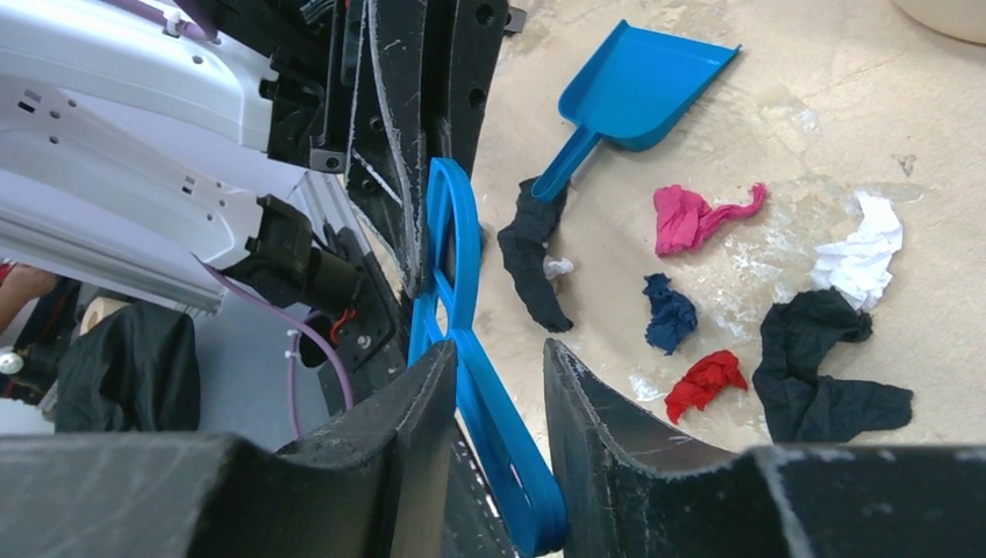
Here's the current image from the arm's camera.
If you guide a person sharing the camera's view toward the blue dustpan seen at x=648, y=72 by clock directions, with 12 straight ahead, is it closer to 3 o'clock or 9 o'clock?
3 o'clock
Is the claim 'the blue dustpan is not on the left side of the photo' correct?
yes
